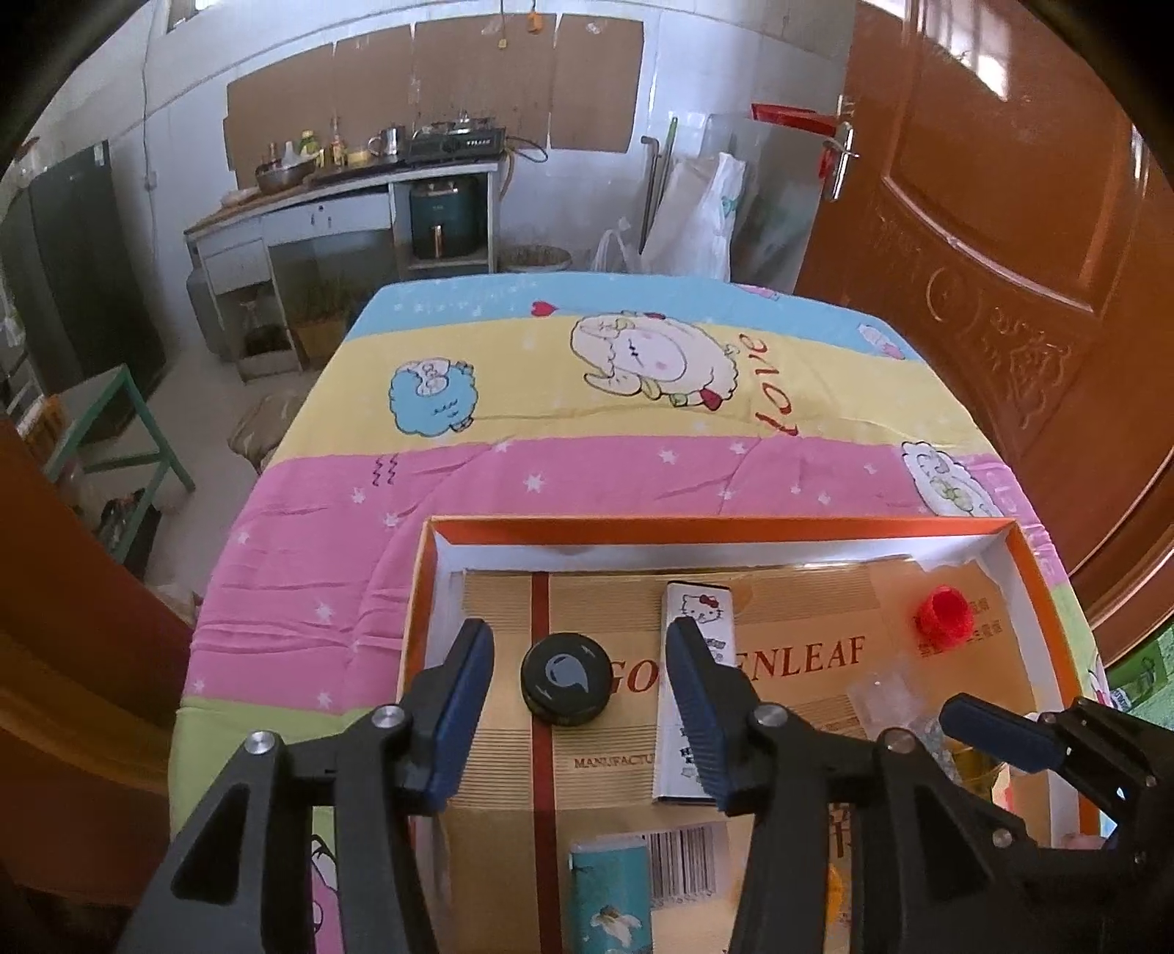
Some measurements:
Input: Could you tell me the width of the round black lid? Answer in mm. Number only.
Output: 28
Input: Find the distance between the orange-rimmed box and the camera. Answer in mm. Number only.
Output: 161
